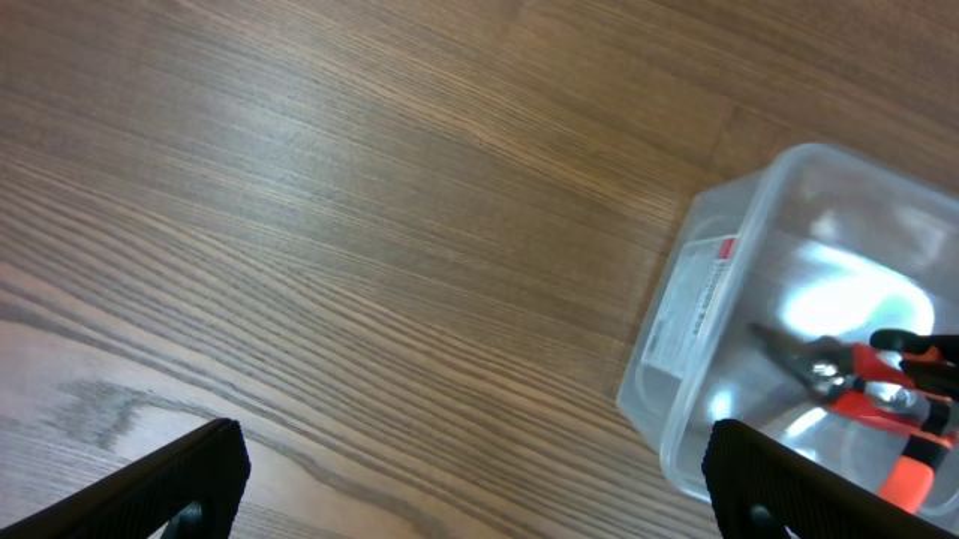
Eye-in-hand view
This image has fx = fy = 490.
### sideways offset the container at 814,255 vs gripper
Right 0.237 meters

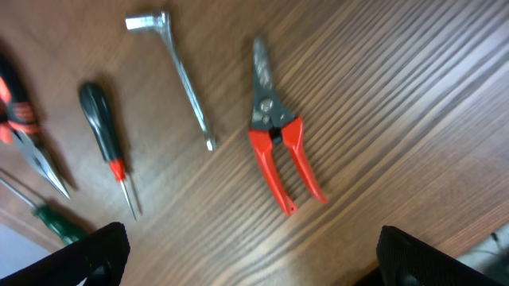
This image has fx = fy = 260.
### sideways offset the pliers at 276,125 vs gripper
Right 0.021 meters

